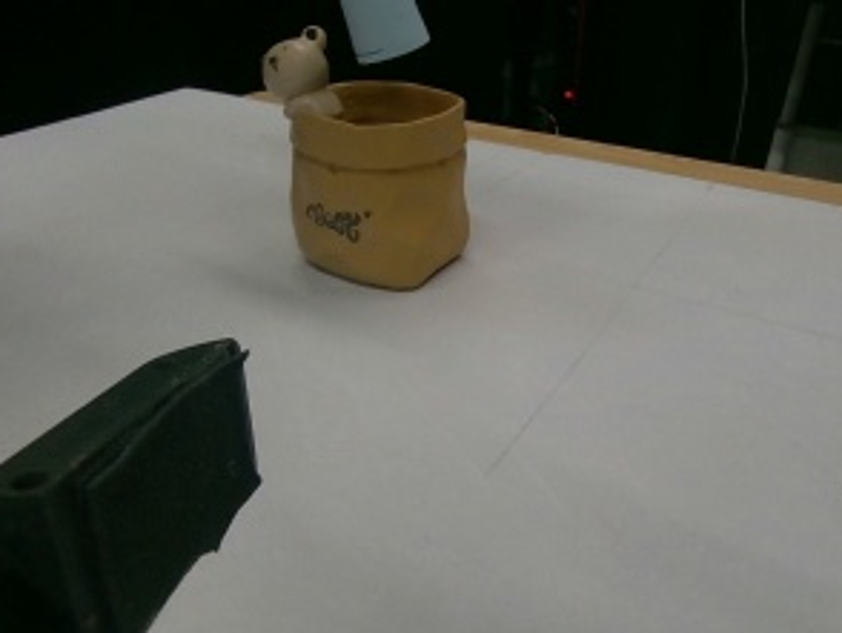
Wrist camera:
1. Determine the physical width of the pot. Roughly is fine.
about 3 inches
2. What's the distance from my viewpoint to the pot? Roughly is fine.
about 10 inches
